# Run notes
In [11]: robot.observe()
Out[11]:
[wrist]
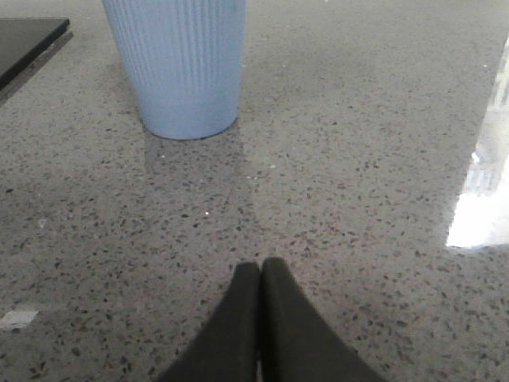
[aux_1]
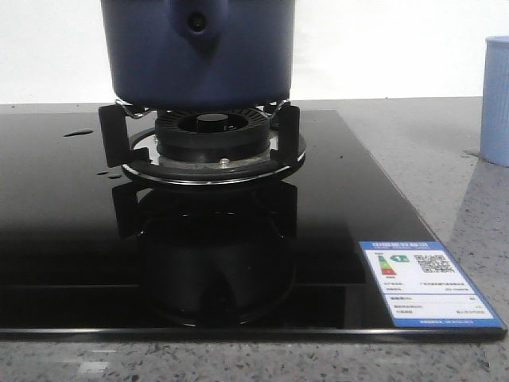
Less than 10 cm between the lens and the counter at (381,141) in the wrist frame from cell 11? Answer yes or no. No
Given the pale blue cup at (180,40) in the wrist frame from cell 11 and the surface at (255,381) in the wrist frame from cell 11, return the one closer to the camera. surface at (255,381) in the wrist frame from cell 11
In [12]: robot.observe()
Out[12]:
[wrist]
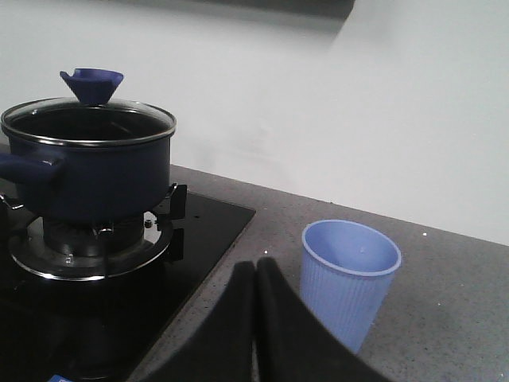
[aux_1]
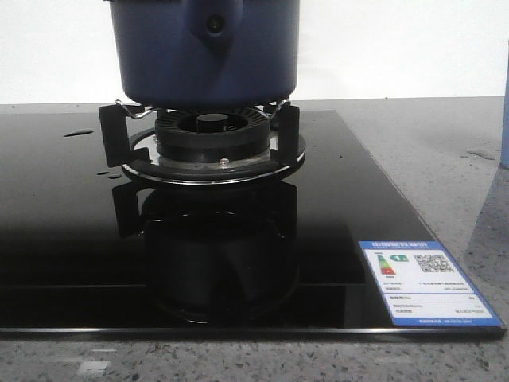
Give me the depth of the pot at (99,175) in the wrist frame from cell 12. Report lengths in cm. 35.1
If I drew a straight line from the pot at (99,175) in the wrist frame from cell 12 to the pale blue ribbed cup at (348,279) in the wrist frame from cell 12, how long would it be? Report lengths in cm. 23.1
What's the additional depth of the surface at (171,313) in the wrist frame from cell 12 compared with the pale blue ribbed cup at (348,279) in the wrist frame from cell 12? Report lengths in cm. 8.4
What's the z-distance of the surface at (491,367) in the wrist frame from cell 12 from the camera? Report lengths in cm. 36.2
